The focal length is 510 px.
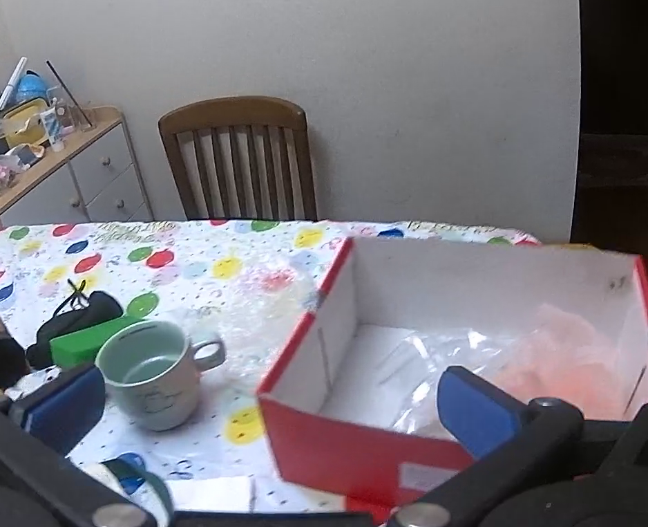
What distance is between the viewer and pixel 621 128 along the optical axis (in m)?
2.651

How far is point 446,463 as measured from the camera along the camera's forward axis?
0.967 feet

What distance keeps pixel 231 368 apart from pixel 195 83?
1.053 m

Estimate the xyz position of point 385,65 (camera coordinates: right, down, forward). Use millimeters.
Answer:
(163, -501, 1238)

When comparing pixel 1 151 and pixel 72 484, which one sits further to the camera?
pixel 1 151

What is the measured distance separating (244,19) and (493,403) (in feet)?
4.306

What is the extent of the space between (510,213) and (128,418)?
48.24 inches

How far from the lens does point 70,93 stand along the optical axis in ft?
4.537

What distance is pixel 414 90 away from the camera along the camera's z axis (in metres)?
1.261

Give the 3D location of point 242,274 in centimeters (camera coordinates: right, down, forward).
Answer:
(-10.4, 1.4, 64.9)

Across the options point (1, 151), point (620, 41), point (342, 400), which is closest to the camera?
point (342, 400)

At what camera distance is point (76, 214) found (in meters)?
1.195

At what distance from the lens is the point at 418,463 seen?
1.000 ft

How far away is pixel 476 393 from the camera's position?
11.4 cm

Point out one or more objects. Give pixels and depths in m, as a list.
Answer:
- shoebox [327,436]: 0.320 m

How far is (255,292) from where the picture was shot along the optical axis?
0.615 metres

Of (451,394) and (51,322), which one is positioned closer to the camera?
(451,394)

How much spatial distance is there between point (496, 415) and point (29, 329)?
660 mm
